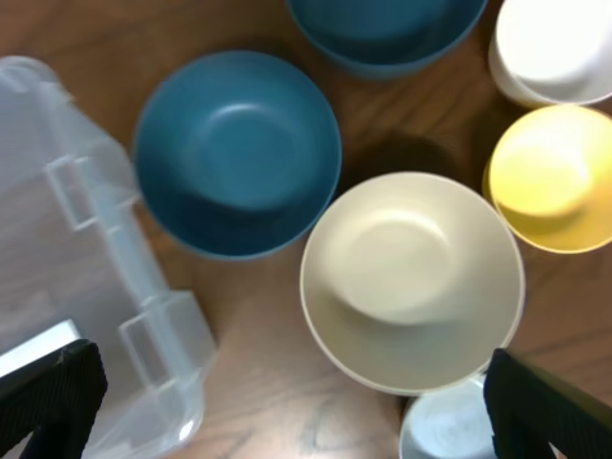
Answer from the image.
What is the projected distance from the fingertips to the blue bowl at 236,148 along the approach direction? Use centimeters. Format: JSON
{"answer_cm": 31.9}
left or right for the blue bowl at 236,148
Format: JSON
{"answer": "left"}
